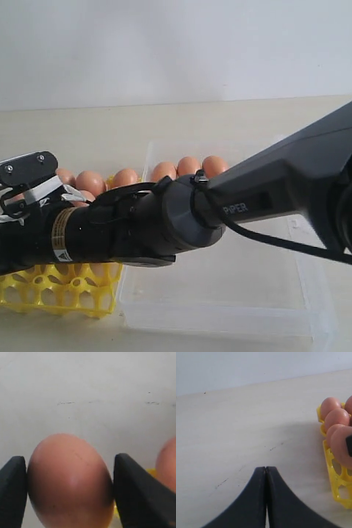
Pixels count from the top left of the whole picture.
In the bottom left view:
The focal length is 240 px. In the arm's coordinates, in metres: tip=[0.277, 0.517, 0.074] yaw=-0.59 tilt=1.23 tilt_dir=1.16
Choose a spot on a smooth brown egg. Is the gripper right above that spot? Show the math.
Smooth brown egg: at (67, 494)
Spot straight below the gripper: (69, 473)
Error right in the picture ≈ 0.004 m
Error up in the picture ≈ -0.017 m
Picture right, in the arm's axes = (cos(yaw), sin(yaw)) = (cos(-0.59), sin(-0.59)) = (0.831, -0.556)
Picture up, in the arm's axes = (-sin(yaw), cos(yaw)) = (0.556, 0.831)
Move = error right · picture right + error up · picture up = 0.004 · (0.831, -0.556) + (-0.017) · (0.556, 0.831) = (-0.006, -0.016) m
New position = tip + move = (0.277, 0.517) + (-0.006, -0.016) = (0.271, 0.501) m
Distance to move = √((-0.006)² + (-0.016)²) = 0.017 m
Lined up (within 0.02 m)? 0.017 < 0.02, so yes
